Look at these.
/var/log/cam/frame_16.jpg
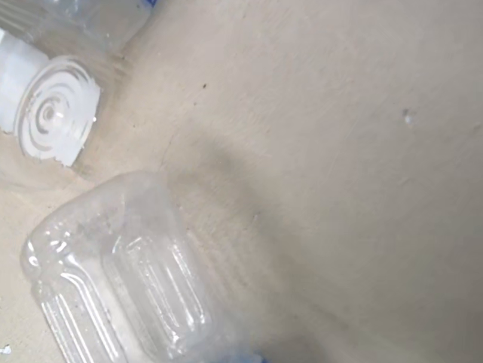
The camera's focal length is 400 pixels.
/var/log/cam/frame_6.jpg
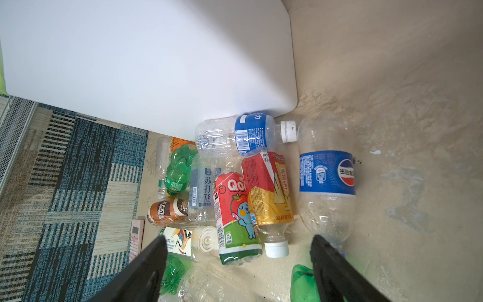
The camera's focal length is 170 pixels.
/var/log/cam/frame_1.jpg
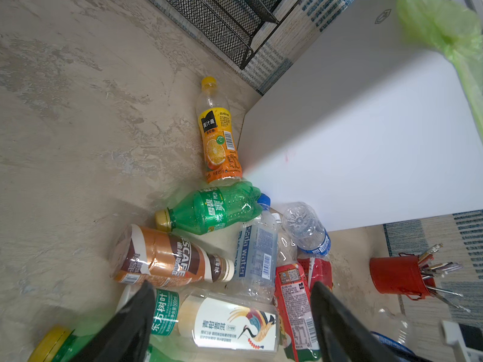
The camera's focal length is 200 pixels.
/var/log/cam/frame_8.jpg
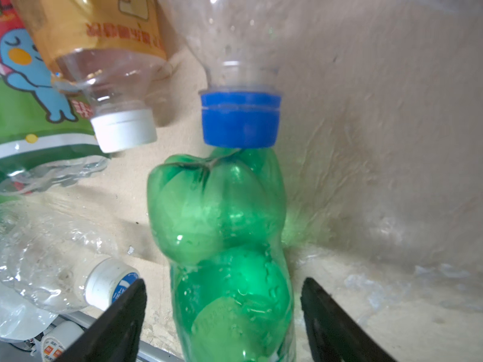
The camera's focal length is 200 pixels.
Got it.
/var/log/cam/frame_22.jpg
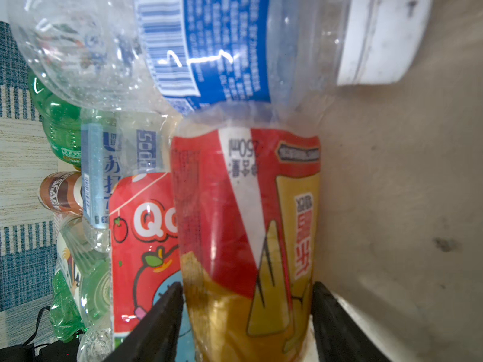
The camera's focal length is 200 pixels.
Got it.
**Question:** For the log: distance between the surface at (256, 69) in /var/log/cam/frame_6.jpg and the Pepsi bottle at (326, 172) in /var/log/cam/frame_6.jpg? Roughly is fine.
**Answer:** 131 mm

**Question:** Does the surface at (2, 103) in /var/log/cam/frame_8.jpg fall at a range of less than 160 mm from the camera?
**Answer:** Yep

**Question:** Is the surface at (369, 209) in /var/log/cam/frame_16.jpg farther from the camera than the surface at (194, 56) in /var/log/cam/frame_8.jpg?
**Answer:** Yep

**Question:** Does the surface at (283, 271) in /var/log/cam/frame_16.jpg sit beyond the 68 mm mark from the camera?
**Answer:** Yep

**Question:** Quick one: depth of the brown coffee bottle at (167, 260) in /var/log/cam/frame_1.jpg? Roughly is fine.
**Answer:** 226 mm

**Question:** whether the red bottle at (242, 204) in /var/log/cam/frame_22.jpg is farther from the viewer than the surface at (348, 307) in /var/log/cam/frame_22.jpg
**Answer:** Nope

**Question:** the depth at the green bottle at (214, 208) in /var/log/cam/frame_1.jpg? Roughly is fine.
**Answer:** 281 mm

